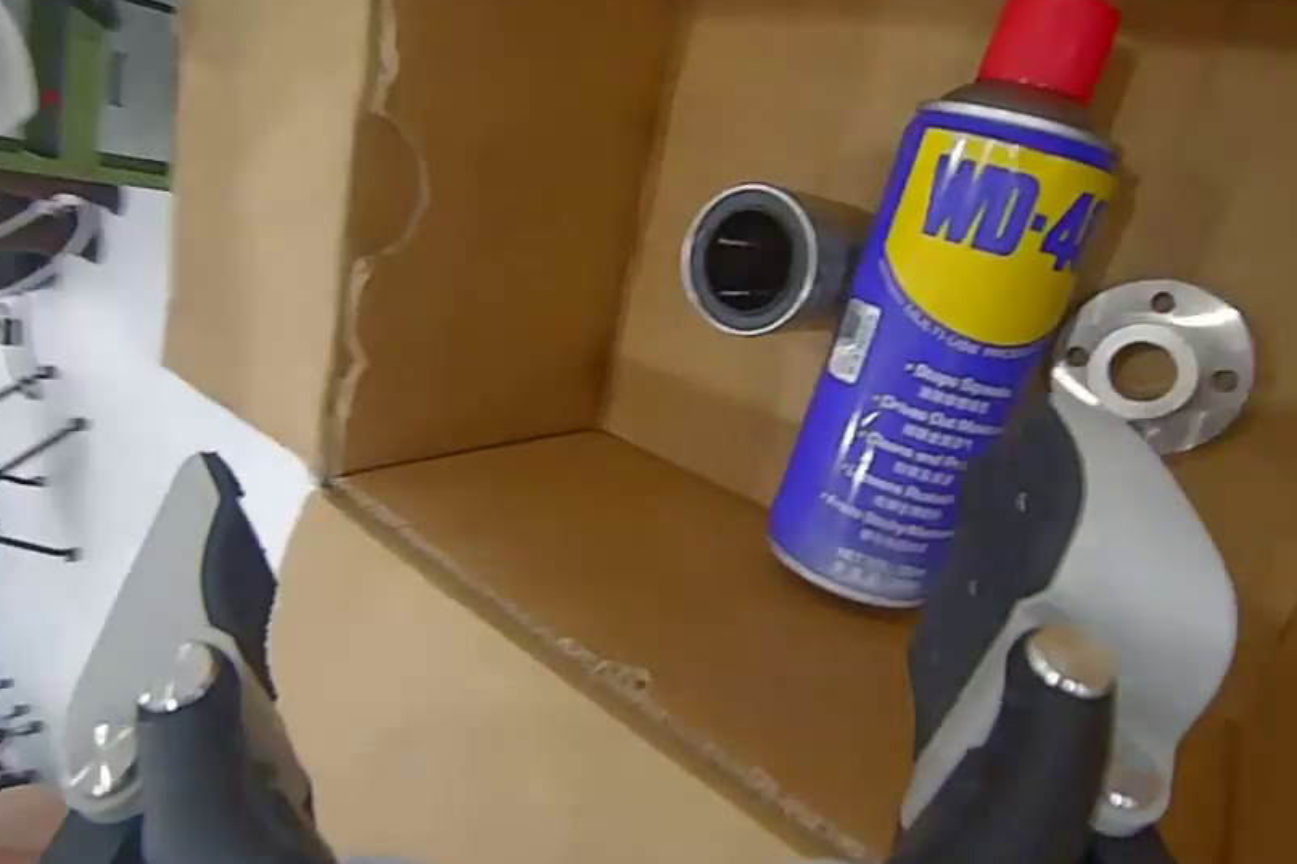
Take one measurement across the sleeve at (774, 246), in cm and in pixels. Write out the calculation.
Real size ≈ 5.0 cm
Opposite edges: (752, 335), (789, 188)
Size in pixels = √((789 - 752)² + (335 - 188)²) = 152 px
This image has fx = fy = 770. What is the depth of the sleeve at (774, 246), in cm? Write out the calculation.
Depth = focal length · real size / size in pixels = 770 · 5.0 / 152 = 25.3 cm
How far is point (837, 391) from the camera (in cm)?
25.5
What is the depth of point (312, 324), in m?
0.285
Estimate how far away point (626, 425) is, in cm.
39.5
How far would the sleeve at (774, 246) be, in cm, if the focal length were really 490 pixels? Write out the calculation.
Depth = focal length · real size / size in pixels = 490 · 5.0 / 152 = 16.1 cm
